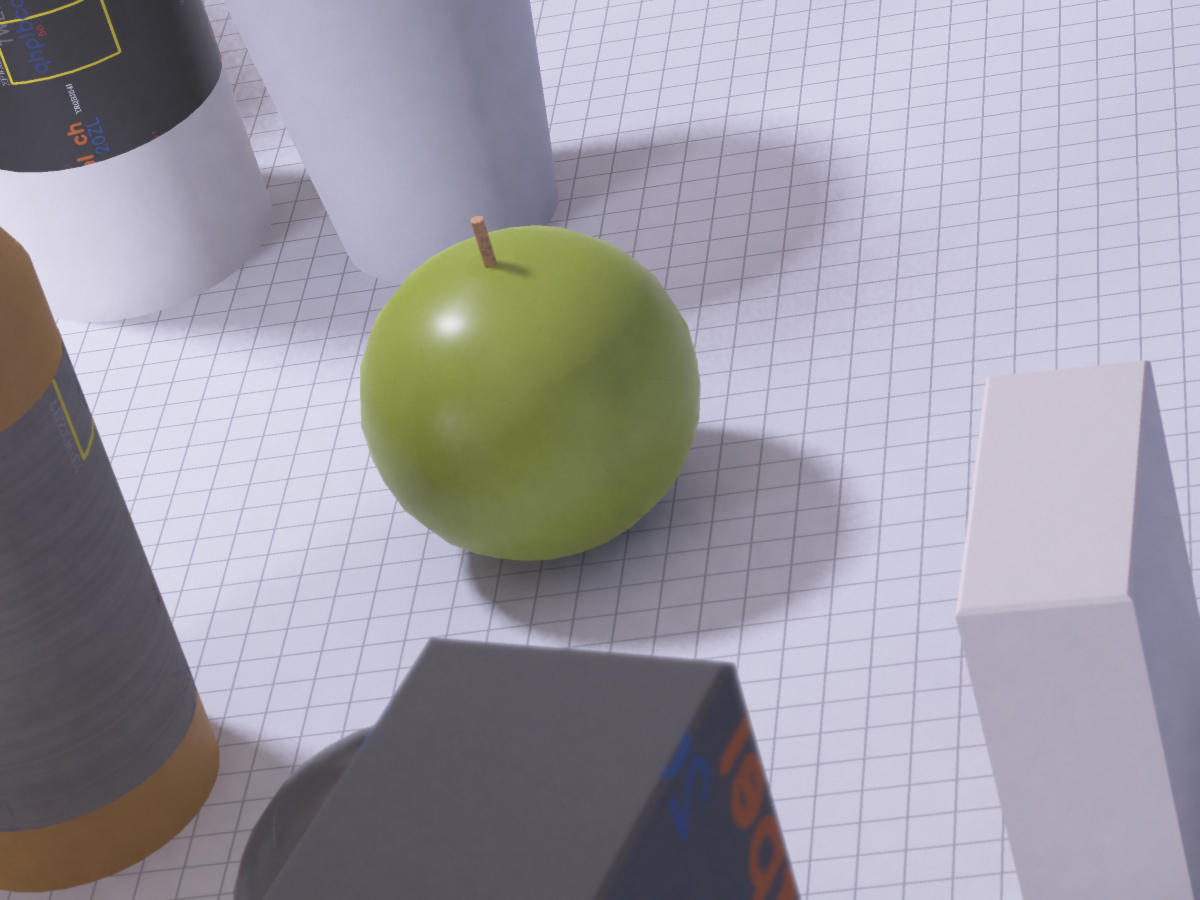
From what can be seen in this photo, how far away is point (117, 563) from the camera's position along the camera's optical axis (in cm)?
69.3

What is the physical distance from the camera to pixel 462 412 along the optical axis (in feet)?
2.369

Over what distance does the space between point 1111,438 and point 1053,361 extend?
144 mm

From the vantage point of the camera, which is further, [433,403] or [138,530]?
[138,530]

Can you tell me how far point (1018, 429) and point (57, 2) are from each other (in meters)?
0.276

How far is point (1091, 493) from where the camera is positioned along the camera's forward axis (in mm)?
619

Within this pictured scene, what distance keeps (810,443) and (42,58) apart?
0.189 meters

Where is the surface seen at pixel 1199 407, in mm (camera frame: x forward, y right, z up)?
(748, 114, 8)

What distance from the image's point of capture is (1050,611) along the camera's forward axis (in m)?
0.600

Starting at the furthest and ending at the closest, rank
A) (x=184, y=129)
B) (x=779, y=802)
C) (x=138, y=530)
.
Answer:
(x=184, y=129) → (x=138, y=530) → (x=779, y=802)

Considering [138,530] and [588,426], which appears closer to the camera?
[588,426]

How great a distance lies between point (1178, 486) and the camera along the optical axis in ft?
2.396

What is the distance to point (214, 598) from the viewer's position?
775 mm

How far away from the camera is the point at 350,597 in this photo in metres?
0.764

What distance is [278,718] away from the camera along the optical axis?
0.739 metres

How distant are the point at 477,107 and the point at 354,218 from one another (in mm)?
40

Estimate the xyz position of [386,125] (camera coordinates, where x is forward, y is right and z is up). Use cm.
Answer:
(82.2, -4.5, 6.8)

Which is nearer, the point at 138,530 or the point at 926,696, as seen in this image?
the point at 926,696

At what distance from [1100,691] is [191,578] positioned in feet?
0.776

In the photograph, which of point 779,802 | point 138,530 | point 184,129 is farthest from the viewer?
point 184,129

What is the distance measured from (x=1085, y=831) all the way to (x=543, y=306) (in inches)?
6.24

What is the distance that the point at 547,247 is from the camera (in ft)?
2.420

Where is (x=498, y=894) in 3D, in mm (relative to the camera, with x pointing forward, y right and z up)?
(402, -10, -46)
